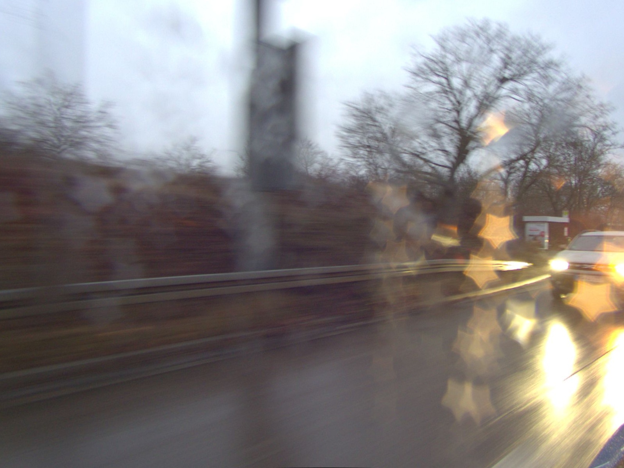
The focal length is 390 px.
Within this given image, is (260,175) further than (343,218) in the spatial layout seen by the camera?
No

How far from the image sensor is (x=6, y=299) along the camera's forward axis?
4.25 m

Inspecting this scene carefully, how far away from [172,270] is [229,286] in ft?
4.34

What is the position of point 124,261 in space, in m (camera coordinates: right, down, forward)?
(-3.06, 0.43, 6.46)

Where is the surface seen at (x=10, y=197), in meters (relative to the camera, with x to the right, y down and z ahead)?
(-5.45, -0.64, 7.21)

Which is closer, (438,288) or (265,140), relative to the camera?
(265,140)

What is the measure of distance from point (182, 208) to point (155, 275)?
115 inches

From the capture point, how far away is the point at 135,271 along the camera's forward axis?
633 centimetres

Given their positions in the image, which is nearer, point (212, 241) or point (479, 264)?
point (212, 241)

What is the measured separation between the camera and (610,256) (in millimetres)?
7937

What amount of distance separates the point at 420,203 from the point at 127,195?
15944 mm

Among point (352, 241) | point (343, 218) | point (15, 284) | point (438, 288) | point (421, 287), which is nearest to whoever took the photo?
point (15, 284)

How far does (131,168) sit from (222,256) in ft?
29.7

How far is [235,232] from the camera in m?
8.67

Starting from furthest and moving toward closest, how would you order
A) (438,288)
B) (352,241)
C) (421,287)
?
1. (352,241)
2. (438,288)
3. (421,287)

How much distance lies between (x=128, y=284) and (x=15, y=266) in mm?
2142

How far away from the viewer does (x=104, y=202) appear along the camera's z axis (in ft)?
26.4

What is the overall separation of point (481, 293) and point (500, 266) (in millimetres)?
2677

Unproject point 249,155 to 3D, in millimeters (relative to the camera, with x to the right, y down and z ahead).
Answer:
(-1204, -1452, 7492)

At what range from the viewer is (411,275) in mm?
8889

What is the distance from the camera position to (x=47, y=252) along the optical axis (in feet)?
19.9

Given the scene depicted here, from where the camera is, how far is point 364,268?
7466mm

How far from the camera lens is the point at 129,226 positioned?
7431mm
